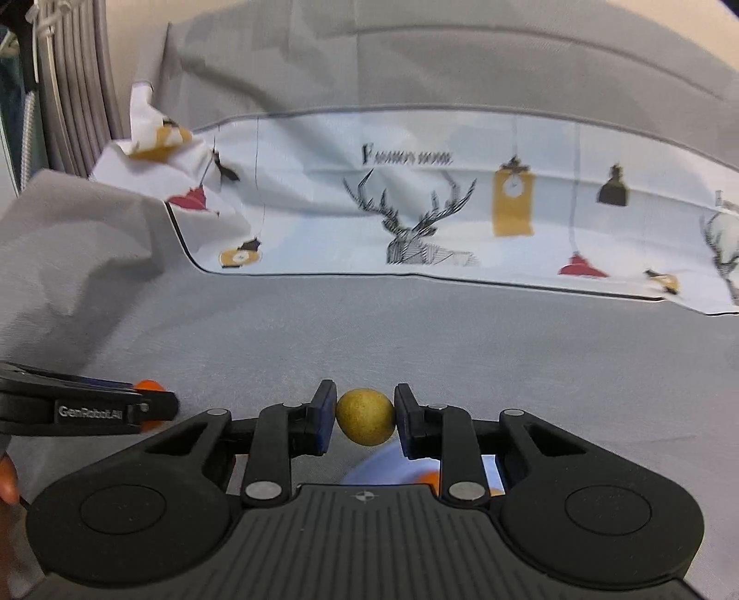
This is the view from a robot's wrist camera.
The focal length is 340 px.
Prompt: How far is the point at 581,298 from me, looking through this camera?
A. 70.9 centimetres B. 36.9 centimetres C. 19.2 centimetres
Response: B

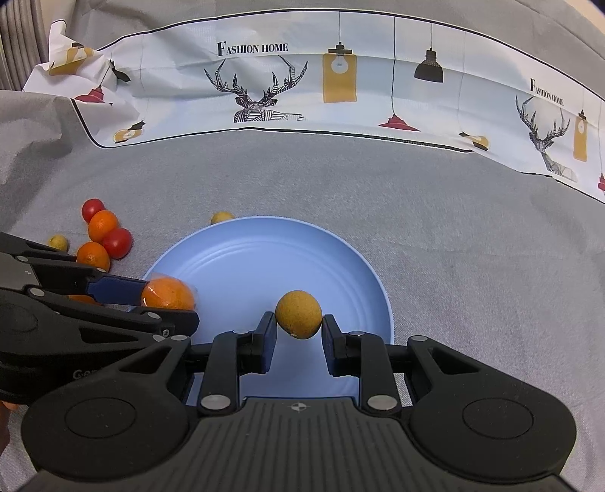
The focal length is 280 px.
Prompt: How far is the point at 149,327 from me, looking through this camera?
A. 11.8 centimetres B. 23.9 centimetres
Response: A

